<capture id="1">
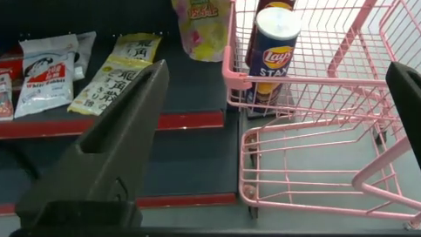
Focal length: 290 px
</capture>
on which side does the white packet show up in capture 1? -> left
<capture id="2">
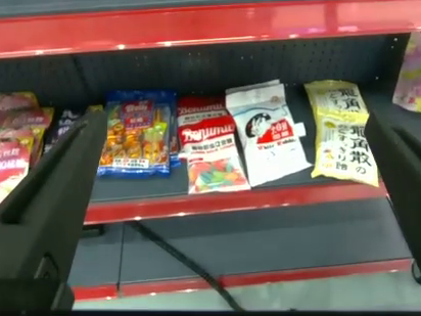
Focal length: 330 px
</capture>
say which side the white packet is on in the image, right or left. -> right
